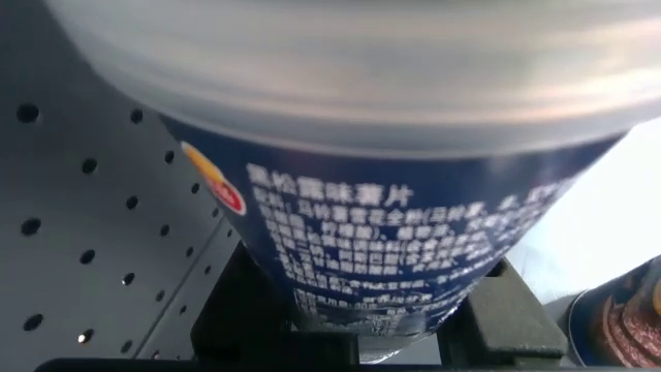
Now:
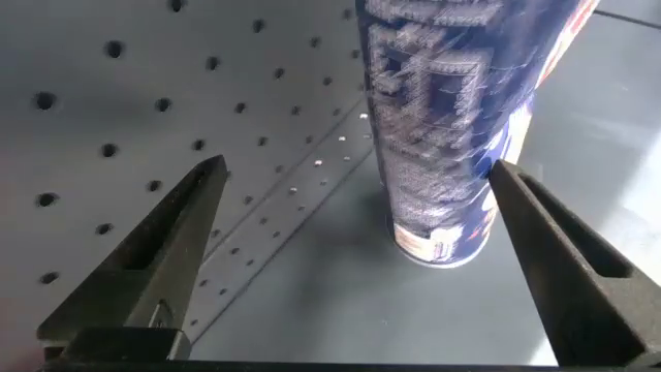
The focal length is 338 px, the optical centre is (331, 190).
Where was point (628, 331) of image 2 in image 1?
on the gripper
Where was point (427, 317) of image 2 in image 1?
out of view
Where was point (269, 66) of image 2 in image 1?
[111, 202]
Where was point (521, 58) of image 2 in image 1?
moved
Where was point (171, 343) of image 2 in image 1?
on the gripper
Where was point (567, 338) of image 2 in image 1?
on the gripper
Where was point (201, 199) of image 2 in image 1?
on the gripper
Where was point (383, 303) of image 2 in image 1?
out of view
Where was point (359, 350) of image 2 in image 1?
out of view
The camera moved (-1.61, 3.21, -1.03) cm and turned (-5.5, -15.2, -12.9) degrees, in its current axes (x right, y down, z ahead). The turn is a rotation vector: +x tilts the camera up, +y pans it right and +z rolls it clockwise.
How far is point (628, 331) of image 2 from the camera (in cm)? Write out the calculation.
In image 1: it moves with the camera, so can't triangulate
Depth by eye ~ 6.5 cm
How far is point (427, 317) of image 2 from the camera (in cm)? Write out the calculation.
In image 1: out of view, so can't triangulate
Depth by eye ~ 20.5 cm
